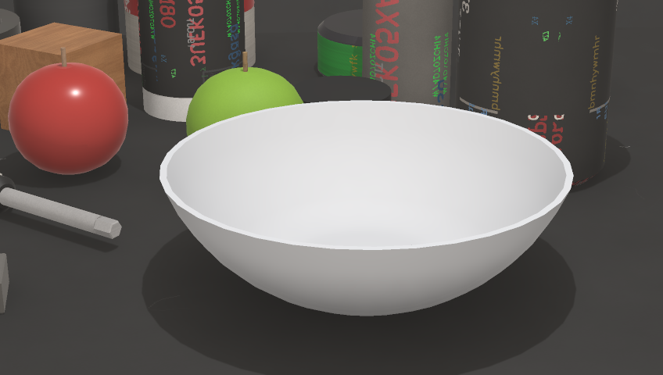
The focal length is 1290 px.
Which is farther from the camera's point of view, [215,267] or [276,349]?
[215,267]

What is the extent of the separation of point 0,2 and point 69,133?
0.67 m

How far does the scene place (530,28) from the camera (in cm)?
63.3

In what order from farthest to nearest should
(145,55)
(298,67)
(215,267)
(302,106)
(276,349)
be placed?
(298,67) → (145,55) → (302,106) → (215,267) → (276,349)

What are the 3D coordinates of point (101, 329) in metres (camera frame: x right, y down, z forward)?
(-0.095, 0.059, 0.533)

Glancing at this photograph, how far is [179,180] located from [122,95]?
0.452 feet

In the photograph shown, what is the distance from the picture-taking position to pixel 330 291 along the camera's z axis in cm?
50.3

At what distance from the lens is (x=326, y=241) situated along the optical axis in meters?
0.60

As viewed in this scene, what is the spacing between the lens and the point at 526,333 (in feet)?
1.73

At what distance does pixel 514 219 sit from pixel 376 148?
0.296 ft

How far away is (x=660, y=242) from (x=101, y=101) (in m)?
0.29

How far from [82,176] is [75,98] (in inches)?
1.94

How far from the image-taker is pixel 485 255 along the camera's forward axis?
49.9 cm

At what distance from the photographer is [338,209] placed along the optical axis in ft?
2.05

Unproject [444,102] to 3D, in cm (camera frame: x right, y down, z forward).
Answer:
(6.7, -5.1, 76.8)

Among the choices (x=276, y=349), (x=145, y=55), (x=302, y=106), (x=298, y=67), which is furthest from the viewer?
(x=298, y=67)

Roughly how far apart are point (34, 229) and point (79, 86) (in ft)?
0.28

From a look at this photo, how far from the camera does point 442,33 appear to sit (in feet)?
2.46

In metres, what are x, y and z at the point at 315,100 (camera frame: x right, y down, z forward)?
(-0.009, -0.047, 0.701)

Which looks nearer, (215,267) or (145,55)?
(215,267)

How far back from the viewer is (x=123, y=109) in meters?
0.69

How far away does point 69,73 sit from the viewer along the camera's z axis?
67.3cm
